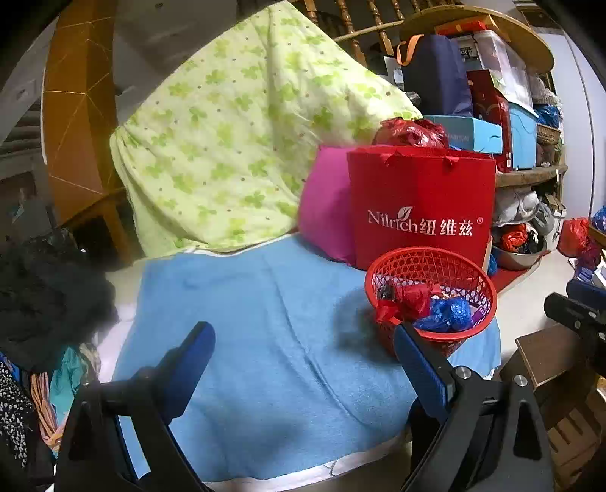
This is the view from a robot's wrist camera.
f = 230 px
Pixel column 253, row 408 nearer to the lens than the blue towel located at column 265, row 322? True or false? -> True
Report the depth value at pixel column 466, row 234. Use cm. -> 41.0 cm
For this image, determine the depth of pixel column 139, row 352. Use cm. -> 49.4 cm
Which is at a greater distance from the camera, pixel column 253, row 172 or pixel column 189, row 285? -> Pixel column 253, row 172
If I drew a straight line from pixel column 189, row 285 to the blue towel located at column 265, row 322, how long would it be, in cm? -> 38.9 cm
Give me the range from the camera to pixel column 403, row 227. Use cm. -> 47.7 cm
